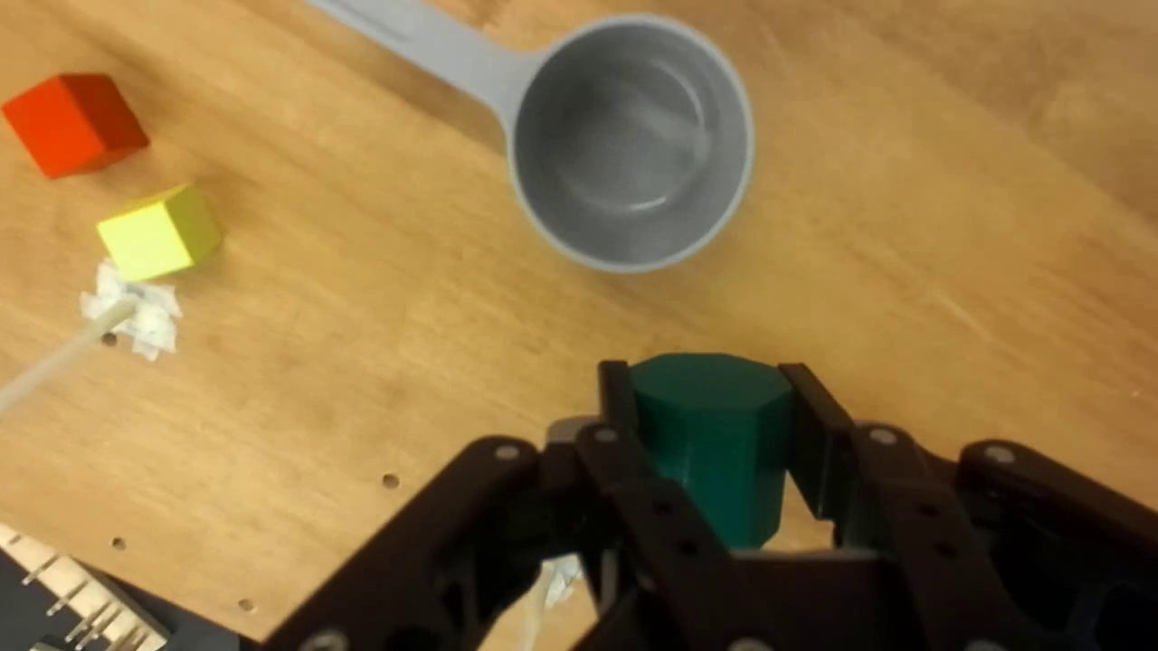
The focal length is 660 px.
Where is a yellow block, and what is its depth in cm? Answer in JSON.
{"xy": [158, 236], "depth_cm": 28.7}
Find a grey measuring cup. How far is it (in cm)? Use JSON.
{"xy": [625, 251], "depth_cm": 25.7}
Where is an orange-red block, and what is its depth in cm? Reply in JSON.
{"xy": [67, 127], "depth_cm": 27.2}
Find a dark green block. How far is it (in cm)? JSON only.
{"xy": [718, 452], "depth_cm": 14.0}
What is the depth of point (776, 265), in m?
0.305
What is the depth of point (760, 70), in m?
0.275
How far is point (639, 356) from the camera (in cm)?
32.6
